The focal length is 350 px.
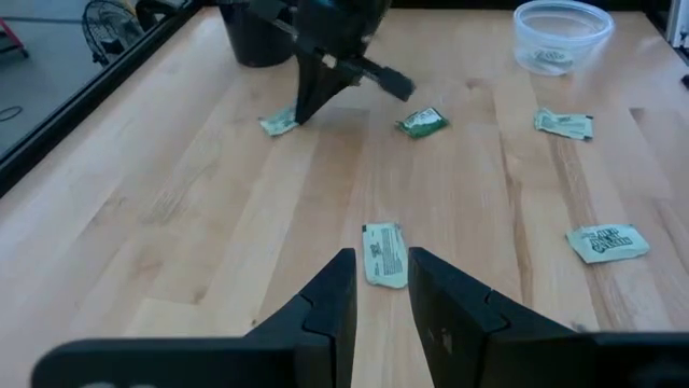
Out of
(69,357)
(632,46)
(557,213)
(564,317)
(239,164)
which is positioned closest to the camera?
(69,357)

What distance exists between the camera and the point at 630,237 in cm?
27.2

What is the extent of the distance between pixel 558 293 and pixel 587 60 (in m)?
0.35

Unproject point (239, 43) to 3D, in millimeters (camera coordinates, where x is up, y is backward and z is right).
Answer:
(206, -463, -144)

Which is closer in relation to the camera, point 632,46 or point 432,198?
point 432,198

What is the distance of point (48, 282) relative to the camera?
27.9cm

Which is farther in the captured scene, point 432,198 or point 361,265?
point 432,198

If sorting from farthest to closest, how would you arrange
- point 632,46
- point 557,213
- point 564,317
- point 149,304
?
point 632,46
point 557,213
point 149,304
point 564,317

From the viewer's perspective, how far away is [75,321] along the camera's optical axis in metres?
0.26

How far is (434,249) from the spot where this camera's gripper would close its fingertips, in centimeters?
18.0

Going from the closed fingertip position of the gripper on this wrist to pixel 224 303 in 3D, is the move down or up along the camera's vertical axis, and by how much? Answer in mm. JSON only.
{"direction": "down", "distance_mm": 59}

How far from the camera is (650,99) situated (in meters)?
0.39

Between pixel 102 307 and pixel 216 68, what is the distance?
0.35m

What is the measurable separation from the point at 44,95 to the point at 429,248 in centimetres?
287.6

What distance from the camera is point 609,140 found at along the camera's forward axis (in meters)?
0.35

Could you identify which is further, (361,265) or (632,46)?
(632,46)

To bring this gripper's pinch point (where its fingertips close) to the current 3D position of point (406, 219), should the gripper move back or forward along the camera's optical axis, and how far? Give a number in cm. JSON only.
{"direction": "forward", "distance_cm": 19.0}

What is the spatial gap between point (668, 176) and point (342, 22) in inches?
12.62

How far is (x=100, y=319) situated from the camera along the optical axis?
10.10 inches

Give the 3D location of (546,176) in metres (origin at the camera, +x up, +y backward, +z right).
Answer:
(0.020, -0.321, 0.184)

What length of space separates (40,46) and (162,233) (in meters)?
3.45

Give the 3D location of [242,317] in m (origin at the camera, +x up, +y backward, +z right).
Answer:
(-0.086, -0.251, -0.076)

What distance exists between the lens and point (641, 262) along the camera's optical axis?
0.26 meters

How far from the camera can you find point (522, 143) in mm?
351

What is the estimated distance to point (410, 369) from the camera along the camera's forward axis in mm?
222

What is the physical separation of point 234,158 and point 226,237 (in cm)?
10.0

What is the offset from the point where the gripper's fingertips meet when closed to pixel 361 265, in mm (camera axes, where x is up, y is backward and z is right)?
(-34, -163, 1)
